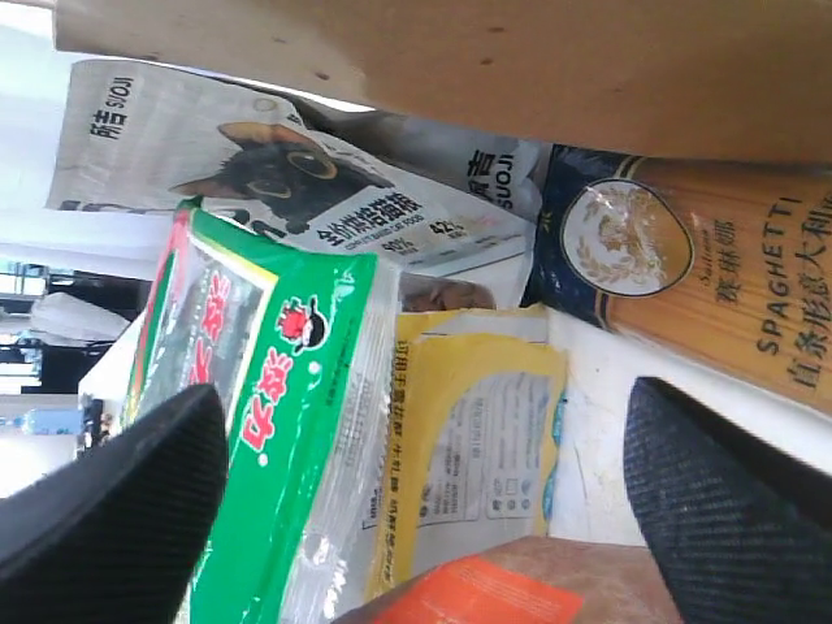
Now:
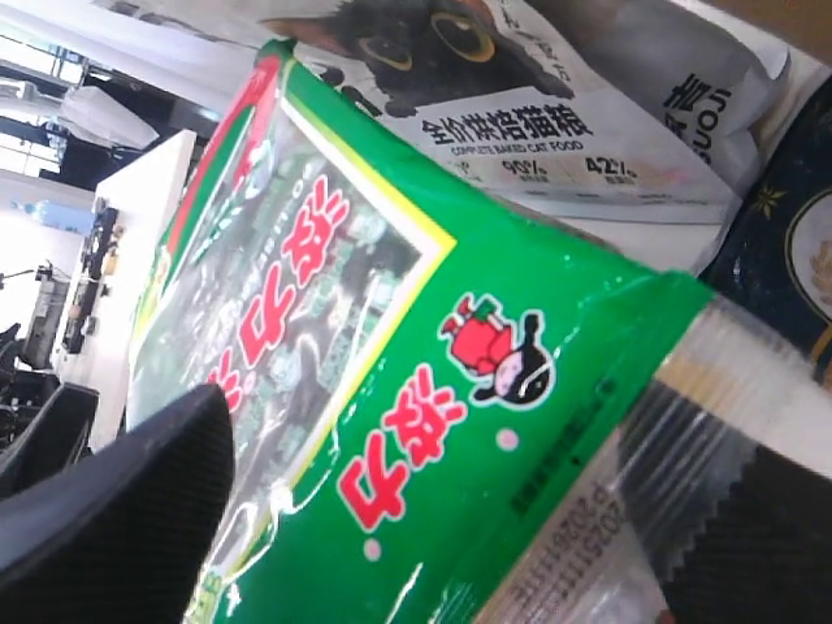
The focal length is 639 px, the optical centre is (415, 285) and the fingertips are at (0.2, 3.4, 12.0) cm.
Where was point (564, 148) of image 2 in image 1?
[413, 222]
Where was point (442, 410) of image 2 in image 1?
[282, 366]
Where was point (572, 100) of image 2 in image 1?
[396, 188]
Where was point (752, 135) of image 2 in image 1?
[531, 180]
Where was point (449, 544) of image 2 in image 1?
[299, 436]
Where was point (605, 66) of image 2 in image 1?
[409, 160]
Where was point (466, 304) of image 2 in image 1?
[285, 307]
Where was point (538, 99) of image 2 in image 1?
[379, 193]
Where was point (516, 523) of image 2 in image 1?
[329, 411]
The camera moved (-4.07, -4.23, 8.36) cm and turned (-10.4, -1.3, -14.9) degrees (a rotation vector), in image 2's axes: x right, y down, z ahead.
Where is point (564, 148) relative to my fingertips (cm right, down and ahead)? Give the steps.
In image 1: (413, 222)
Lens distortion: small
Without the rotation = (413, 222) rotated by (10.4, 1.3, 14.9) degrees = (460, 106)
Parallax in x = 460 - 564 = -104 px
Pixels from centre = 460 - 415 = 45 px
Depth = (focal length * move right - pixels from centre * move ahead) / parallax = (639 * (-4.07) - 45 * 8.36) / (-104) = (-2600.73 - 376.2) / (-104) = -2976.93 / (-104) = 28.6 cm
Right of the camera = (x - centre x) * depth / focal length = (564 - 415) * 28.6 / 639 = 6.7 cm
Down from the camera = (y - centre y) * depth / focal length = (148 - 285) * 28.6 / 639 = -6.1 cm
Offset = (right, down, depth) - fingertips = (6.7, -6.1, 28.6) - (0.2, 3.4, 12.0) = (6.5, -9.5, 16.6) cm
Between the fingers? no
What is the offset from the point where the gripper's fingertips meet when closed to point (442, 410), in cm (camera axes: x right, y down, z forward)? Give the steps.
In image 1: (282, 366)
Lens distortion: small
Without the rotation = (282, 366) rotated by (10.4, 1.3, 14.9) degrees = (296, 216)
Parallax in y = 216 - 410 = -194 px
Pixels from centre = 216 - 285 = -69 px
Depth = (focal length * move down - pixels from centre * move ahead) / parallax = (639 * (-4.23) - (-69) * 8.36) / (-194) = (-2702.97 - (-576.84)) / (-194) = -2126.13 / (-194) = 11.0 cm
Right of the camera = (x - centre x) * depth / focal length = (442 - 415) * 11.0 / 639 = 0.5 cm
Down from the camera = (y - centre y) * depth / focal length = (410 - 285) * 11.0 / 639 = 2.2 cm
Offset = (right, down, depth) - fingertips = (0.5, 2.2, 11.0) - (0.2, 3.4, 12.0) = (0.3, -1.2, -1.0) cm
Between the fingers? maybe
